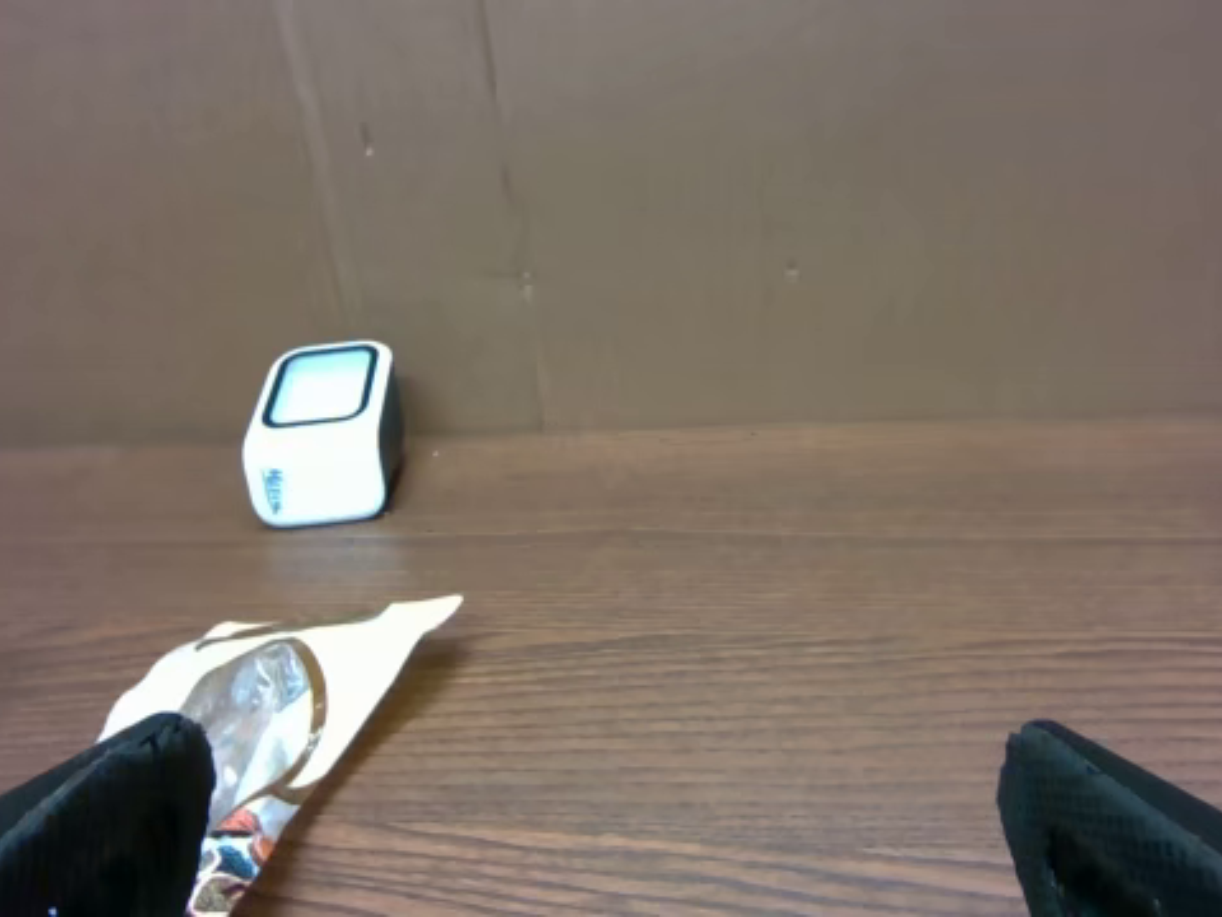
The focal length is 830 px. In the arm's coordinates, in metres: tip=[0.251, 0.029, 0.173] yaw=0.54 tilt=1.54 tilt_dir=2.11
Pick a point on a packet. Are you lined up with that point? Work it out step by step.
Packet: at (281, 686)
Where the gripper would land if lowered vertically: below the image
Gap right in the image ~ -0.150 m
Gap up in the image ~ 0.190 m
Image right, in the arm's axes = (cos(yaw), sin(yaw)) = (cos(0.54), sin(0.54)) = (0.858, 0.514)
Image up, in the arm's axes = (-sin(yaw), cos(yaw)) = (-0.514, 0.858)
Move = gap right * image right + gap up * image up = -0.150 * (0.858, 0.514) + 0.190 * (-0.514, 0.858) = (-0.226, 0.086) m
Goal = tip + move = (0.251, 0.029) + (-0.226, 0.086) = (0.025, 0.115) m
Distance to move = sqrt((-0.226)**2 + 0.086**2) = 0.242 m
Lined up (within 0.02 m)? 0.242 >= 0.02, so no
